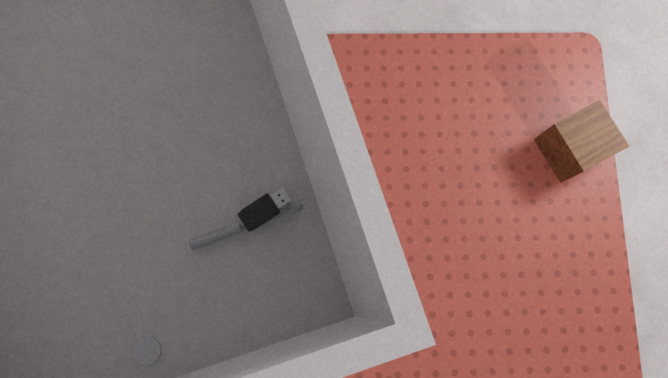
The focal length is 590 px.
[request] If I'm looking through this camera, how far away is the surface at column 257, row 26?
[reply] 50.0 cm
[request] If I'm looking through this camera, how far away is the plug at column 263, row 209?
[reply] 45.0 cm
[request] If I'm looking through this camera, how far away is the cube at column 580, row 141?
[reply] 45.0 cm
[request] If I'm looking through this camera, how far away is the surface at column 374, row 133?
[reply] 48.9 cm
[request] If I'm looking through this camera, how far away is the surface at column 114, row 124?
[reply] 47.8 cm
